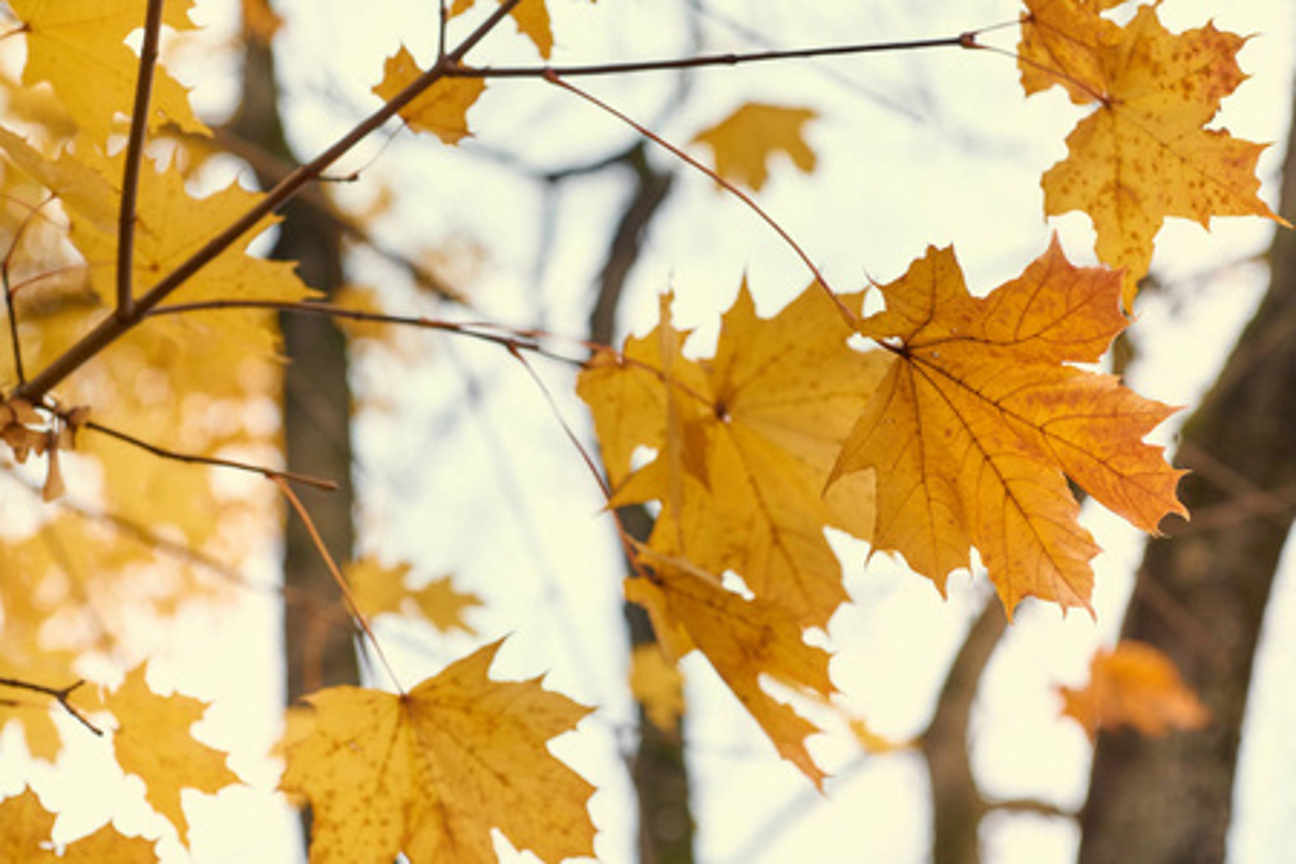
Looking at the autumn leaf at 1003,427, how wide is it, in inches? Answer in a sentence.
That'd be about 4.5 inches.
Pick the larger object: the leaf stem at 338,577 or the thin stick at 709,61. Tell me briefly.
the thin stick
